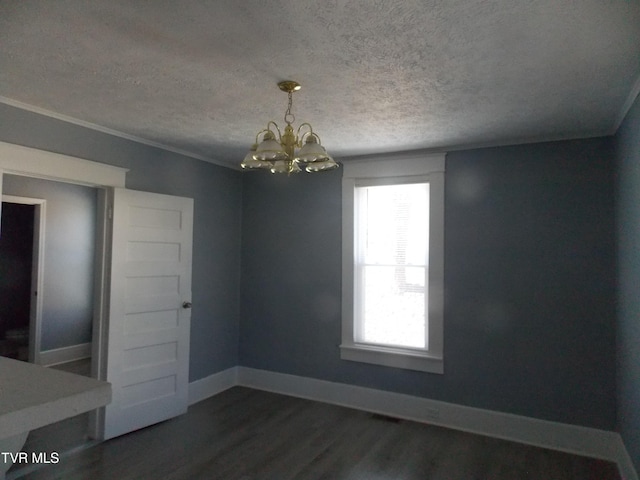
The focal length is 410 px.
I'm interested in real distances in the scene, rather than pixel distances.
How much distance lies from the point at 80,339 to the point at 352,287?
13.9 feet

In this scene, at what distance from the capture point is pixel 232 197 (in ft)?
15.8

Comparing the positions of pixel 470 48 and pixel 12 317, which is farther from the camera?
pixel 12 317

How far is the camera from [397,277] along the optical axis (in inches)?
160

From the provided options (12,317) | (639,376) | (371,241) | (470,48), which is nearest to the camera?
(470,48)

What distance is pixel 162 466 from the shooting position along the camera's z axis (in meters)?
2.96

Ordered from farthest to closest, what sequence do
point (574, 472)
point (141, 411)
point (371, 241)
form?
1. point (371, 241)
2. point (141, 411)
3. point (574, 472)

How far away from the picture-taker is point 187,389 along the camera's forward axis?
4.01 m

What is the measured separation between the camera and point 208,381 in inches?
174

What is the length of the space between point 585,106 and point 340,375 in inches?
124

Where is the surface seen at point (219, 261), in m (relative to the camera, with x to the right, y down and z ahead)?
(-1.12, 0.24, 4.61)

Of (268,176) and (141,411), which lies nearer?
(141,411)

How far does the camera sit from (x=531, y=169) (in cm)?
353

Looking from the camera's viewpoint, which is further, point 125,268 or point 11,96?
point 125,268

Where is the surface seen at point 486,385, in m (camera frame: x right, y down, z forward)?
(1.46, 1.28, 3.63)

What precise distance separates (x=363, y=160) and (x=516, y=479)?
2.96m

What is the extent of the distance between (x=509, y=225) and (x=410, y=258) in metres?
0.93

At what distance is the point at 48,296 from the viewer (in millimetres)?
5496

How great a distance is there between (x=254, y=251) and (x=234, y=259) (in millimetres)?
253

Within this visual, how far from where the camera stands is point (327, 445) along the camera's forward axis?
3350mm

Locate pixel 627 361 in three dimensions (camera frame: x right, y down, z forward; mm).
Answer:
(2056, 812, 2764)

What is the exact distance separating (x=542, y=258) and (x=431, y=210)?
102cm

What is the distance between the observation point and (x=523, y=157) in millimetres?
3559
